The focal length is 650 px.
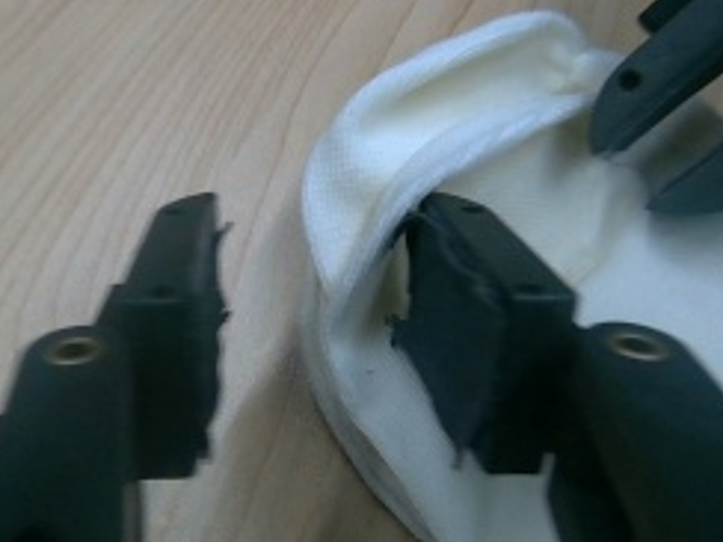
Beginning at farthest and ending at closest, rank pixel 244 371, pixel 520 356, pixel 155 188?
pixel 155 188
pixel 244 371
pixel 520 356

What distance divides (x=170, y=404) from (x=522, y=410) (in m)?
0.043

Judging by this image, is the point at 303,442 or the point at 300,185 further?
the point at 300,185

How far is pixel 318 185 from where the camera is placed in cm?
10.0

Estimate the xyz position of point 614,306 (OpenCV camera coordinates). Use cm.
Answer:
(3.8, 0.5, 10.5)

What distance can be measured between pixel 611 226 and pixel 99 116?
0.117 m

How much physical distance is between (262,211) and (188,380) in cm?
6.5

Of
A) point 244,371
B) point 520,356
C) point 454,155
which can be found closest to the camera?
point 520,356

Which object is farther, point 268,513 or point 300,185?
point 300,185

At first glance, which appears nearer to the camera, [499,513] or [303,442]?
[499,513]

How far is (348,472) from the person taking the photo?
112 millimetres

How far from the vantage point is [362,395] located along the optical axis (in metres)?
0.094

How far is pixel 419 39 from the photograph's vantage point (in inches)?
6.61

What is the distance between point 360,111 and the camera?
0.097 metres

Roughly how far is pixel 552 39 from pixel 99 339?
0.272ft

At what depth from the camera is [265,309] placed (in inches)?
4.99

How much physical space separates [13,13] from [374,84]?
5.21 inches

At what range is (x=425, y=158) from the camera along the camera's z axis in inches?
3.79

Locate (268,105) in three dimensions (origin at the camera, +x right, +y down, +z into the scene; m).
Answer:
(-0.023, -0.041, 0.155)

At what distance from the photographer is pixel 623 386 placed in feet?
0.224

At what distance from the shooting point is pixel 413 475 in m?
0.092

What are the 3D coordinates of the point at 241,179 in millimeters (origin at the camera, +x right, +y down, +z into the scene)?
(-27, -21, 143)

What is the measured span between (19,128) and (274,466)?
0.345 feet
